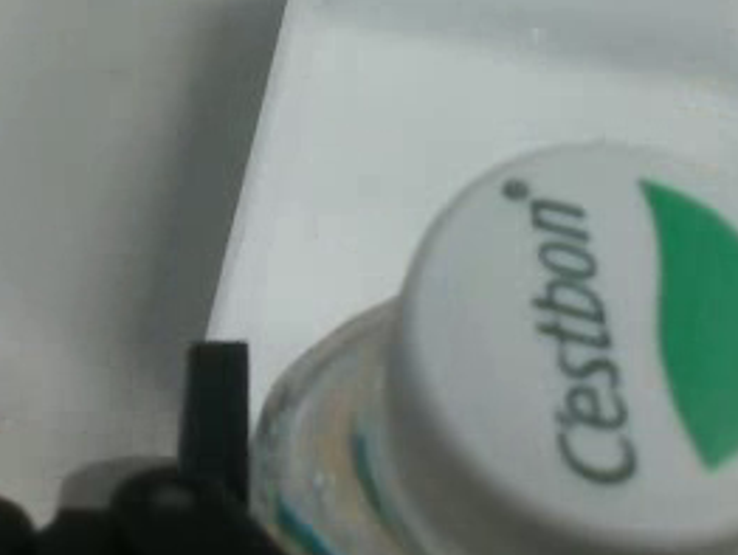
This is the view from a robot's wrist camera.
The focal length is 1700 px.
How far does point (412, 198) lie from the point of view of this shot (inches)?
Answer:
about 23 inches
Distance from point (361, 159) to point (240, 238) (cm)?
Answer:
about 6 centimeters
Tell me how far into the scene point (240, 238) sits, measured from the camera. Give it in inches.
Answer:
about 22 inches
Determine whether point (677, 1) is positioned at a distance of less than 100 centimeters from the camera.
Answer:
yep
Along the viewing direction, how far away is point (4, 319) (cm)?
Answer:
about 56 centimeters
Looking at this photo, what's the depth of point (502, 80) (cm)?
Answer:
about 59 centimeters
